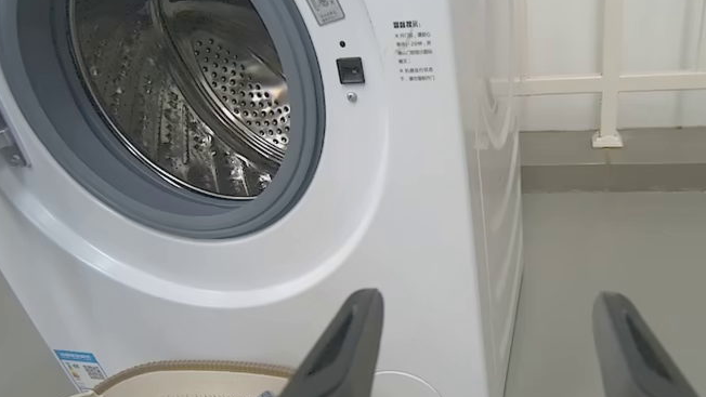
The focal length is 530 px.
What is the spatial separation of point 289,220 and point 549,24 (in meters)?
0.856

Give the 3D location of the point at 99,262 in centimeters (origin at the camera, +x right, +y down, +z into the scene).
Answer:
(-27.2, 7.1, 64.9)

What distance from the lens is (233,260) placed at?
59.6 centimetres

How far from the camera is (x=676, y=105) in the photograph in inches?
45.48

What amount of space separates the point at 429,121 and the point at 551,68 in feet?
2.825

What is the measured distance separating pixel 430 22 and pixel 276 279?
1.041 ft

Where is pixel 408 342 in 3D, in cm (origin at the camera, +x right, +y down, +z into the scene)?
(5.5, 14.7, 54.2)

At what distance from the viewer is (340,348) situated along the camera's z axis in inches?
3.50

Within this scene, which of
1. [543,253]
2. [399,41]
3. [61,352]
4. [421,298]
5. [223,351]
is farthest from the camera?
[543,253]

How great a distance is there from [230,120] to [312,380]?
773 millimetres

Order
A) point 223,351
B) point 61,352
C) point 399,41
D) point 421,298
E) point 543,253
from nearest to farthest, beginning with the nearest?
point 399,41, point 421,298, point 223,351, point 61,352, point 543,253

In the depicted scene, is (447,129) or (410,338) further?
(410,338)

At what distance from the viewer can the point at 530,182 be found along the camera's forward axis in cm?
115.7

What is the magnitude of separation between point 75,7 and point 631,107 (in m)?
1.098

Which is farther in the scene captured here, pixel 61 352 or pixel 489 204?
pixel 61 352

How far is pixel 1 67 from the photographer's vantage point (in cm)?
57.5

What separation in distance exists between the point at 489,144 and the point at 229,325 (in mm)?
344

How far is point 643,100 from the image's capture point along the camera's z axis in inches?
46.16

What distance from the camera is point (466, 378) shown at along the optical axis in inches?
21.22

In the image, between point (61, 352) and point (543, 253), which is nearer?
point (61, 352)

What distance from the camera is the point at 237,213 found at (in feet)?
1.847

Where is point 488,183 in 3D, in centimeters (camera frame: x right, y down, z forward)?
(13.5, -1.5, 52.6)

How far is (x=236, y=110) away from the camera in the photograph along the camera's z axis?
0.819 metres
